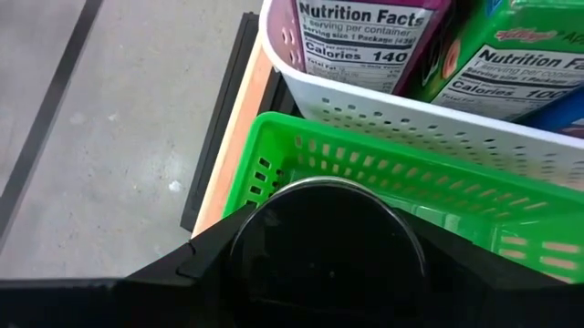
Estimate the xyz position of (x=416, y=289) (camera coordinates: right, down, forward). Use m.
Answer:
(0.029, 0.029, 0.069)

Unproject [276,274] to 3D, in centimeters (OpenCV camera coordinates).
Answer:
(-0.4, 2.6, 7.1)

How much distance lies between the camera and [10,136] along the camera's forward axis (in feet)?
3.80

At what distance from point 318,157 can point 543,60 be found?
0.10m

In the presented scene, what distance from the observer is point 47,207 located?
3.569 ft

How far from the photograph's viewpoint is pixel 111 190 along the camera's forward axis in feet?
3.52

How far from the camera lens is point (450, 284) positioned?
0.07 metres

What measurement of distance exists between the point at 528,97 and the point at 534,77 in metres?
0.01

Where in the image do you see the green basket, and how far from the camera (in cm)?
[474, 195], 14.2 cm

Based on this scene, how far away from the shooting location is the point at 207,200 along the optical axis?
187 mm

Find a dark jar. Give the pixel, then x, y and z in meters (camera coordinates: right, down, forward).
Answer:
[326, 240], at (0.008, 0.018, 0.071)

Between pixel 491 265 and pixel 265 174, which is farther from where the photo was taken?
pixel 265 174

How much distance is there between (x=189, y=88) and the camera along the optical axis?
3.676 ft

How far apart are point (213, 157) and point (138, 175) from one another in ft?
2.15

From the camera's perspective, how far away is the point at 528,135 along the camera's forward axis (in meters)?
0.10

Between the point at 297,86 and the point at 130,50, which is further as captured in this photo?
the point at 130,50

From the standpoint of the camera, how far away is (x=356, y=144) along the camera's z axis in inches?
5.06

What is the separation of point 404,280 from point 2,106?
65.56 inches

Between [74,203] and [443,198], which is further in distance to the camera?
[74,203]
